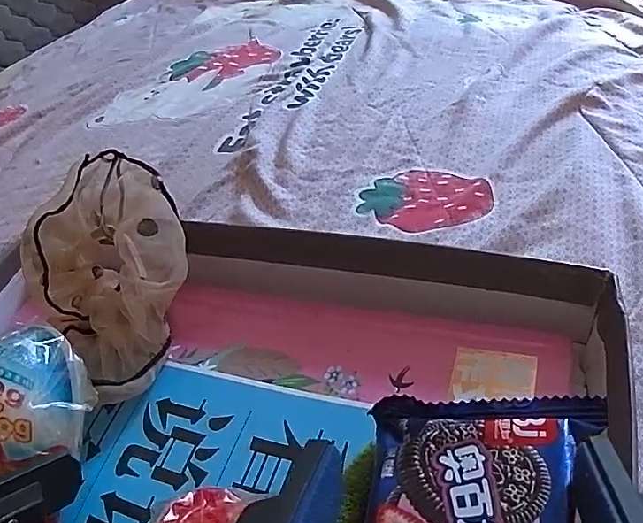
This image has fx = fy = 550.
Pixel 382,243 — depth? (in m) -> 0.224
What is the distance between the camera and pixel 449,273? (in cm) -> 21.5
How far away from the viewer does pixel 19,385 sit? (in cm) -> 16.2
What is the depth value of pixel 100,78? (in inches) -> 20.9
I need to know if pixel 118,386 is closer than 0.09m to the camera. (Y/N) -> N
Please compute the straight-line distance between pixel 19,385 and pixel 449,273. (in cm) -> 16.9
